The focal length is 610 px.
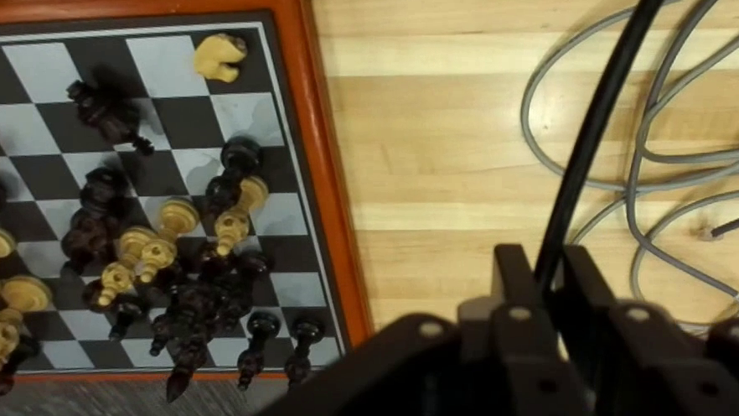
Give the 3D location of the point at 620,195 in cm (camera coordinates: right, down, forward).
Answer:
(18.1, -1.0, 42.7)

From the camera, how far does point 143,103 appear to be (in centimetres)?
40.5

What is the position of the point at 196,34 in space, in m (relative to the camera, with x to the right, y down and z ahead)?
(-0.099, -0.100, 0.370)

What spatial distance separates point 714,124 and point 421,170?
0.198 metres

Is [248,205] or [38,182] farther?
[38,182]

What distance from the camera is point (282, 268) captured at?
18.96 inches

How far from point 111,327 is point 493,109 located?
14.71 inches

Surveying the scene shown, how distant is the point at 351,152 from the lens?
17.07 inches

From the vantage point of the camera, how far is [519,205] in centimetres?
44.3

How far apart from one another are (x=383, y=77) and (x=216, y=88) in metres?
0.103

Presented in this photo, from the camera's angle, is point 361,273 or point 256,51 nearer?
point 256,51

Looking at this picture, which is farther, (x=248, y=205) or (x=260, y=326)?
(x=260, y=326)

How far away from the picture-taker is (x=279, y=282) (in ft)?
1.610

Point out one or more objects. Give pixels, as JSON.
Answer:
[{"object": "black cable", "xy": [611, 81]}]

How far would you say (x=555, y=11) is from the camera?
0.356 m

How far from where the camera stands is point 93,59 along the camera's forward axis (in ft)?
1.279

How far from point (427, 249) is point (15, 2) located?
306mm

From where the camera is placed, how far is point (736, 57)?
14.03 inches
